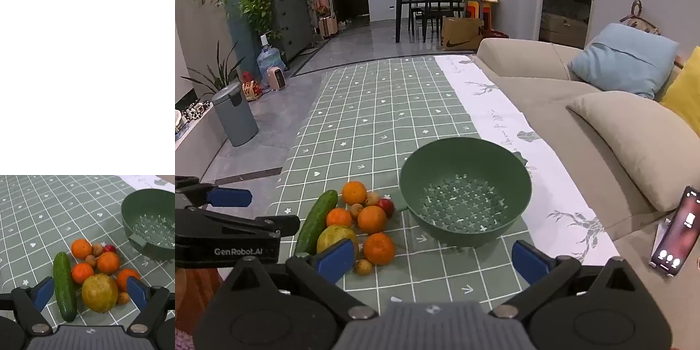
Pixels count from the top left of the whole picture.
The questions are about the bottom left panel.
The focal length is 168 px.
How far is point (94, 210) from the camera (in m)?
0.474
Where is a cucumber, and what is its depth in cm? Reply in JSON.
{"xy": [64, 287], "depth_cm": 29.4}
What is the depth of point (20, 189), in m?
0.592
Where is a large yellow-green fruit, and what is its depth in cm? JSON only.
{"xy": [99, 293], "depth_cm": 26.0}
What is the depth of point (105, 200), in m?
0.500
